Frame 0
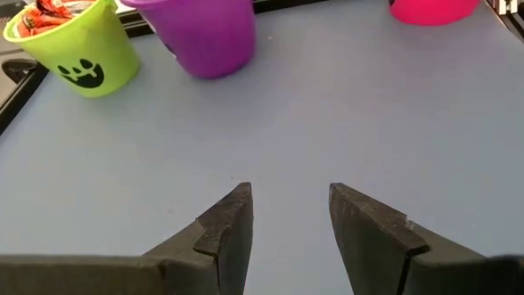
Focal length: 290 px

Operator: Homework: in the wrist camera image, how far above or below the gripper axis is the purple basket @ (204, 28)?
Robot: up by 7.5 cm
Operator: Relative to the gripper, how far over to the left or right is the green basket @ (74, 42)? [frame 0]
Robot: left by 25.7 cm
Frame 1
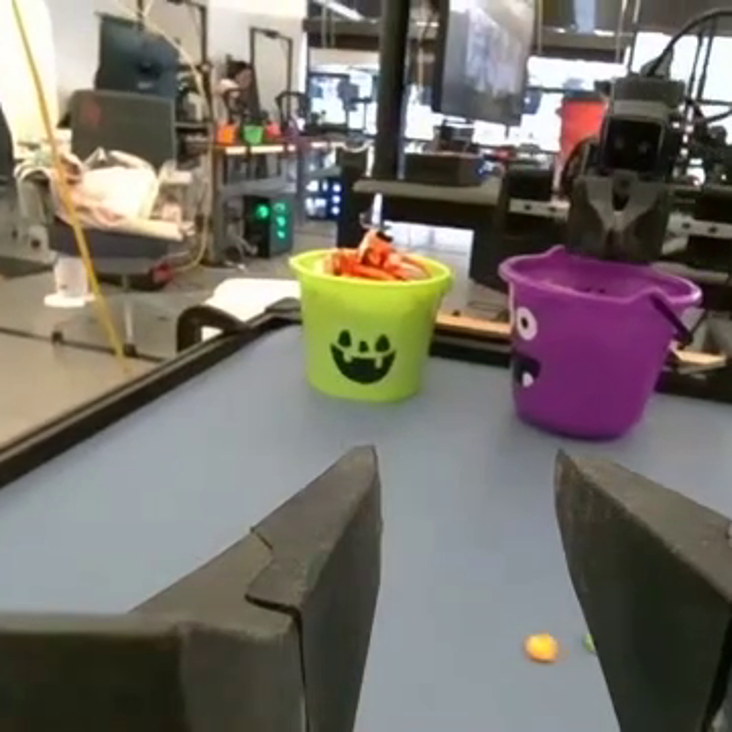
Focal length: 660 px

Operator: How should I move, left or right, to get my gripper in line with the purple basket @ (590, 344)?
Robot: right
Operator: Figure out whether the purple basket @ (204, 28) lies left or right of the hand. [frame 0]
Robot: left
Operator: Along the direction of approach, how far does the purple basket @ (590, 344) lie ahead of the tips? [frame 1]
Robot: 39.5 cm
